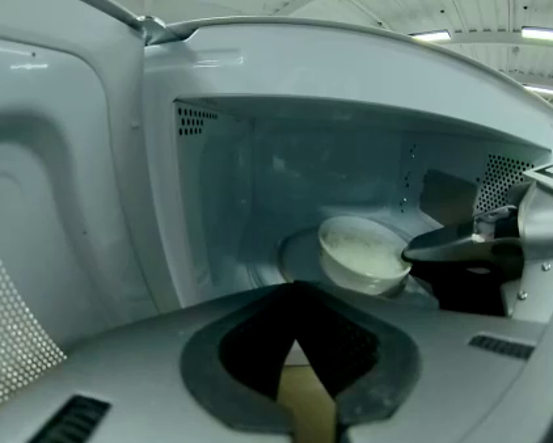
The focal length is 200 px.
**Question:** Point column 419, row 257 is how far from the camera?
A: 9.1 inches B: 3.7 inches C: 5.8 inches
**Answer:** C

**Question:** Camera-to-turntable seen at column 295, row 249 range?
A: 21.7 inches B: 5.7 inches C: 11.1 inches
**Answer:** C

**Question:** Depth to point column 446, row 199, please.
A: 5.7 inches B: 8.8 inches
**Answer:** B

